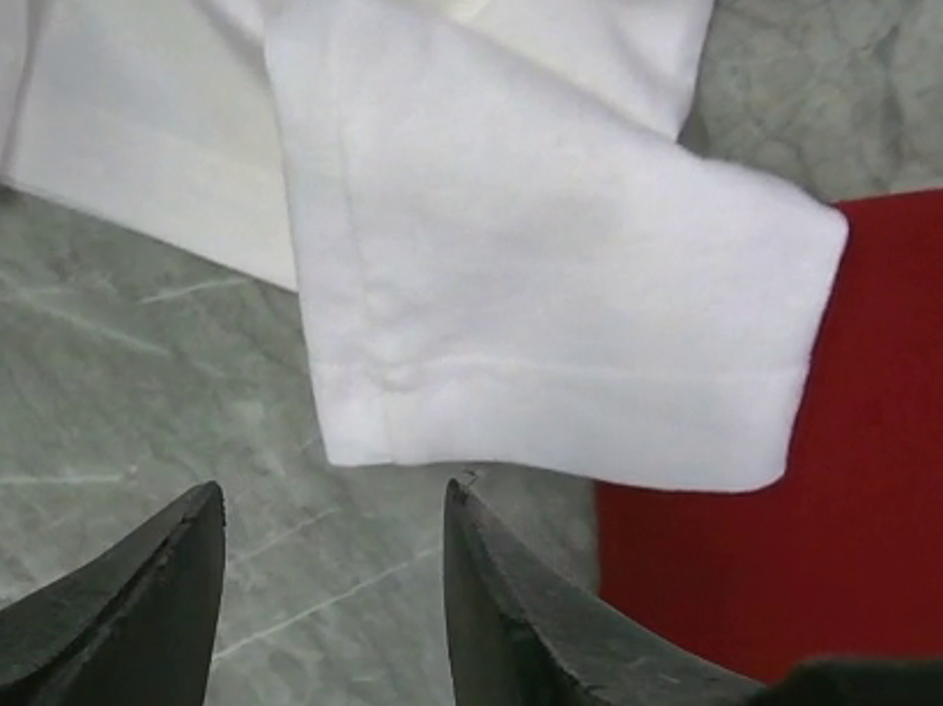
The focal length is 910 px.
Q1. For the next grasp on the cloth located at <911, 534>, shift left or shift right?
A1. right

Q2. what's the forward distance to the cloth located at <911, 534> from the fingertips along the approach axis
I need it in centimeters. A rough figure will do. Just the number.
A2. 2

